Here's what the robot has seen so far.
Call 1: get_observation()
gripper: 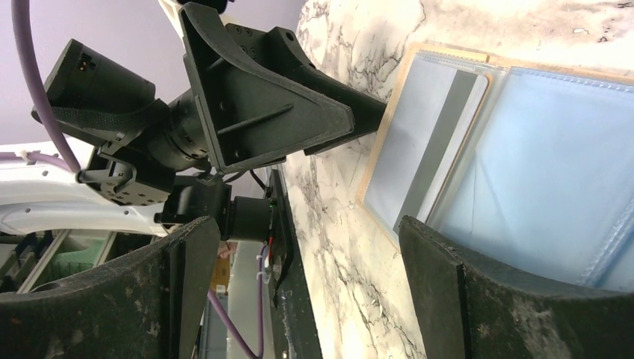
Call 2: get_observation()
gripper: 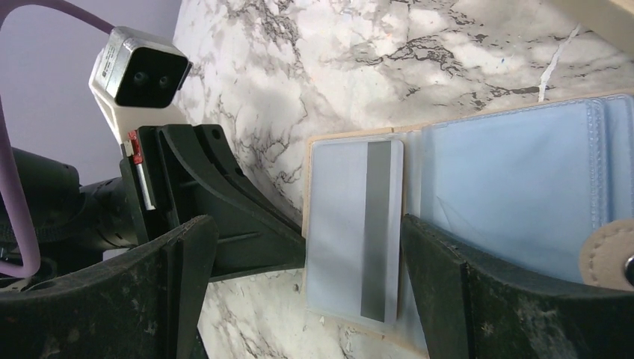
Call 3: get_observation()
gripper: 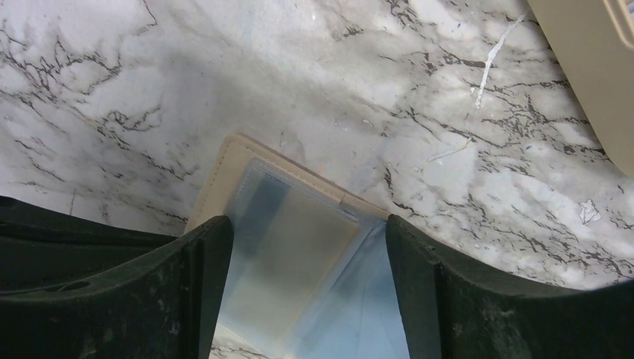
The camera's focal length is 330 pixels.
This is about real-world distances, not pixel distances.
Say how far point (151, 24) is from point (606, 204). Straight-line distance, point (151, 24) to point (606, 204): 8.4 inches.
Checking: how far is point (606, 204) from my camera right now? Point (606, 204) lies at roughly 5.6 inches from the camera.
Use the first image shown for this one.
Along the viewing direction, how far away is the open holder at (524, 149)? The range from the camera to the open holder at (524, 149) is 4.6 inches.
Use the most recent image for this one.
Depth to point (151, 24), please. Relative to the camera, point (151, 24) sits at a depth of 5.4 inches.
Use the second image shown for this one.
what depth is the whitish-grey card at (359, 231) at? By my estimate, the whitish-grey card at (359, 231) is 6.4 inches from the camera.
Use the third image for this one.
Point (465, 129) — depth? The depth of point (465, 129) is 5.4 inches.
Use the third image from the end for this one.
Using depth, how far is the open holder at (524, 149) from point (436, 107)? The Euclidean distance from the open holder at (524, 149) to point (436, 107) measures 1.9 inches.
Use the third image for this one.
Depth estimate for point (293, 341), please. The camera is separated from point (293, 341) by 7.2 inches.
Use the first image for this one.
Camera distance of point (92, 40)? Point (92, 40) appears at a camera distance of 21.7 inches.
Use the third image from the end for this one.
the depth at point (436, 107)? Point (436, 107) appears at a camera distance of 6.1 inches.
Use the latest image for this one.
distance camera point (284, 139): The camera's distance to point (284, 139) comes out to 5.8 inches.
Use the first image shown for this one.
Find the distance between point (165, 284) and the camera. The depth of point (165, 284) is 3.9 inches.
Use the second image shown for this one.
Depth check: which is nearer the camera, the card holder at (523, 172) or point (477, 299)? Between point (477, 299) and the card holder at (523, 172), the nearer to the camera turns out to be point (477, 299).
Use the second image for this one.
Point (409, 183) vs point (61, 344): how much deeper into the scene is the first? The depth of point (409, 183) minus the depth of point (61, 344) comes out to 3.4 inches.
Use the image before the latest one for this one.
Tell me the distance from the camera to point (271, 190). The z-distance from the camera to point (271, 190) is 9.8 inches.
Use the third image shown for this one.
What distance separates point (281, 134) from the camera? The camera sees point (281, 134) at a depth of 5.8 inches.
